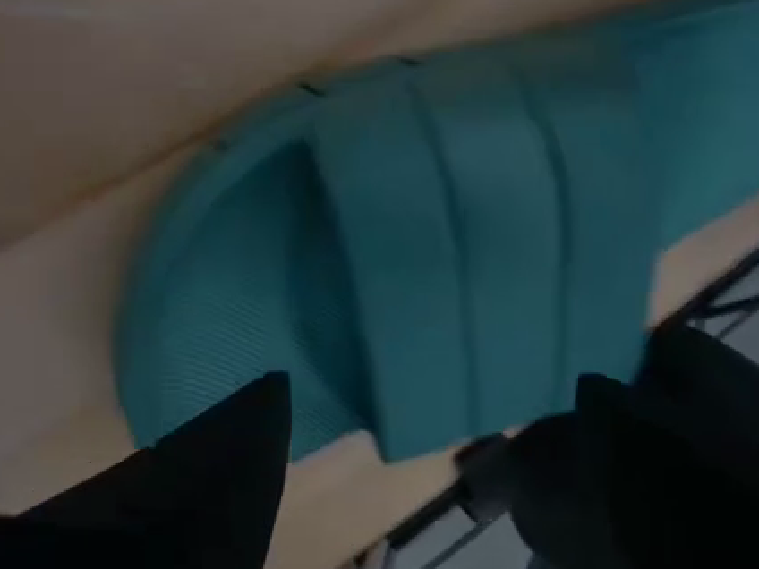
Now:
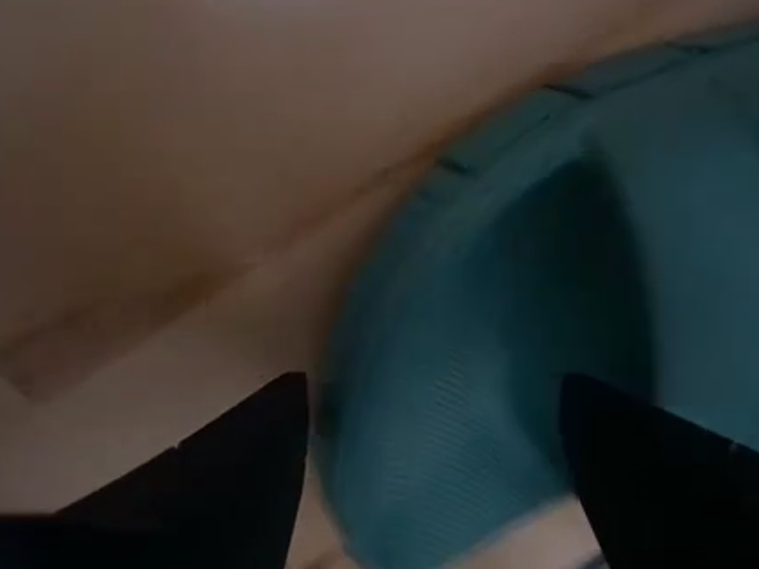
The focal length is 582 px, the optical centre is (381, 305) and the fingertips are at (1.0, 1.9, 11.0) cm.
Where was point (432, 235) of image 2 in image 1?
[195, 192]
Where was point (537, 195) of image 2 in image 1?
[269, 167]
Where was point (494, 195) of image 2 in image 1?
[239, 165]
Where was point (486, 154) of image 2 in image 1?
[239, 135]
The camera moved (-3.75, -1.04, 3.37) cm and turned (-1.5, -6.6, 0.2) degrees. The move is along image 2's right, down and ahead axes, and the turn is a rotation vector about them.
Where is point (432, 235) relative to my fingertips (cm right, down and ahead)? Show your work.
In image 1: (195, 192)
Lens distortion: small
Corrected for the turn = (195, 192) rotated by (1.5, 6.6, -0.2) degrees = (265, 180)
Shift in x = 265 − 432 = -167 px
Pixels from centre = 265 − 381 = -116 px
Depth = (focal length × move right − pixels from centre × move ahead) ÷ shift = (582 × (-3.75) − (-116) × 3.37) ÷ (-167) = (-2182.5 − (-390.92)) ÷ (-167) = -1791.58 ÷ (-167) = 10.7 cm
Right of the camera = (x − centre x) × depth ÷ focal length = (432 − 381) × 10.7 ÷ 582 = 0.9 cm
Down from the camera = (y − centre y) × depth ÷ focal length = (235 − 305) × 10.7 ÷ 582 = -1.3 cm
From the fingertips = (right, down, depth) − fingertips = (0.9, -1.3, 10.7) − (1.0, 1.9, 11.0) = (-0.1, -3.2, -0.3) cm
Between the fingers? no
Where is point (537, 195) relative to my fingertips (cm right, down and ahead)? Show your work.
In image 1: (269, 167)
Lens distortion: small
Corrected for the turn = (269, 167) rotated by (1.5, 6.6, -0.2) degrees = (336, 153)
Shift in x = 336 − 537 = -201 px
Pixels from centre = 336 − 381 = -45 px
Depth = (focal length × move right − pixels from centre × move ahead) ÷ shift = (582 × (-3.75) − (-45) × 3.37) ÷ (-201) = (-2182.5 − (-151.65)) ÷ (-201) = -2030.85 ÷ (-201) = 10.1 cm
Right of the camera = (x − centre x) × depth ÷ focal length = (537 − 381) × 10.1 ÷ 582 = 2.7 cm
Down from the camera = (y − centre y) × depth ÷ focal length = (195 − 305) × 10.1 ÷ 582 = -1.9 cm
From the fingertips = (right, down, depth) − fingertips = (2.7, -1.9, 10.1) − (1.0, 1.9, 11.0) = (1.7, -3.8, -0.9) cm
Between the fingers? no
